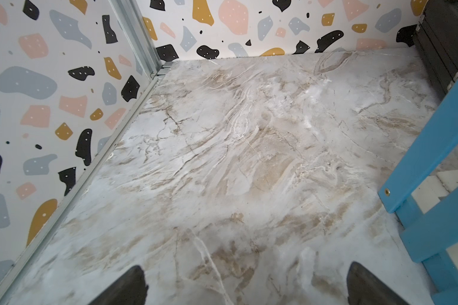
What move in the gripper's own frame would carry the fingertips to the black briefcase located at [451, 30]?
25.2 centimeters right, 11.0 centimeters up, 22.2 centimeters forward.
